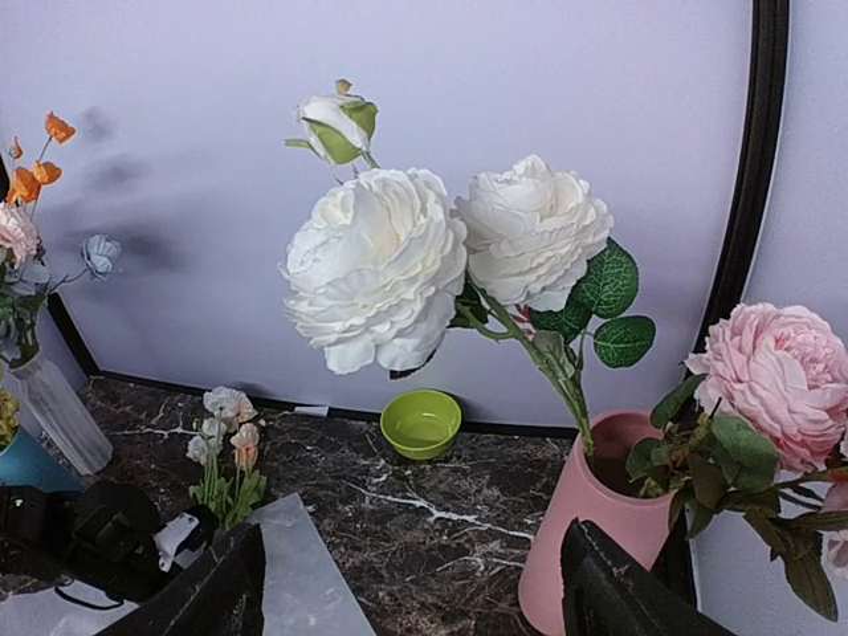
Splitting the photo down the middle, which half would be safe to throw away if the pink bloom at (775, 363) is needed, left or right?
Answer:
left
Which edge of the image, right or left, is the pink bloom closer to than the gripper is?
Answer:
right
